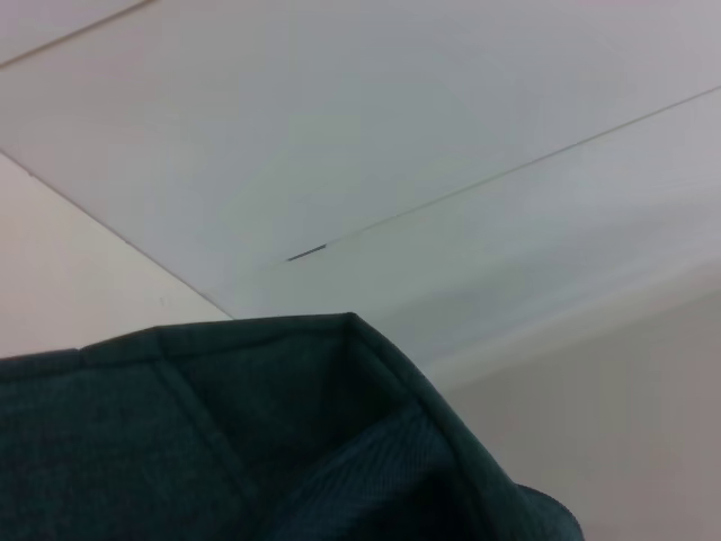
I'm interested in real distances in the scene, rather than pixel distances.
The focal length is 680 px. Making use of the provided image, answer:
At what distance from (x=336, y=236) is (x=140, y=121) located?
0.899 feet

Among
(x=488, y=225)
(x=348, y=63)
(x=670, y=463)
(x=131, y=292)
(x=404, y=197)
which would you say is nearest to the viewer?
(x=348, y=63)

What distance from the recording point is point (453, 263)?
0.854 metres

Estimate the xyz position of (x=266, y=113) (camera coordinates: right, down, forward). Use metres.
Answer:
(-0.061, -0.113, 0.485)

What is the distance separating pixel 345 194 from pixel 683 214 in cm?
53.8

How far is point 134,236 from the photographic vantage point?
0.587 metres

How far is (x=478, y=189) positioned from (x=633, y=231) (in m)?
0.346

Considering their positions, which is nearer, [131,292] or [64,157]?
[64,157]

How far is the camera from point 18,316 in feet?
1.292

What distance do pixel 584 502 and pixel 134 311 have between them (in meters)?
1.165

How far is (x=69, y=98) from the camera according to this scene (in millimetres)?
421

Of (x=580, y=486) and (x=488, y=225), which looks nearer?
(x=488, y=225)

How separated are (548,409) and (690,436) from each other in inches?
10.72

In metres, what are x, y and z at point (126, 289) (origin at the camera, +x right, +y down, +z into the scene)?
(-0.183, 0.013, 0.559)

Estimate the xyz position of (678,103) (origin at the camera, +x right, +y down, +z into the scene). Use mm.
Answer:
(298, -156, 636)

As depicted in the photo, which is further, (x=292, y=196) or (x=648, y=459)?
(x=648, y=459)

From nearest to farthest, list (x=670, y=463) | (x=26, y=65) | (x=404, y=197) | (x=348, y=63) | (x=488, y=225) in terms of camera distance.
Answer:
1. (x=26, y=65)
2. (x=348, y=63)
3. (x=404, y=197)
4. (x=488, y=225)
5. (x=670, y=463)

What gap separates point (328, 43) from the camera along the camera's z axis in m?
0.439

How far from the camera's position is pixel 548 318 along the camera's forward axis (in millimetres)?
1223

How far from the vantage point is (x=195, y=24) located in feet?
1.301

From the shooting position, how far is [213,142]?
499 millimetres

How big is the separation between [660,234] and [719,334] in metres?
0.553

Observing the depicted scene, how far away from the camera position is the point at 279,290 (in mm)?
780
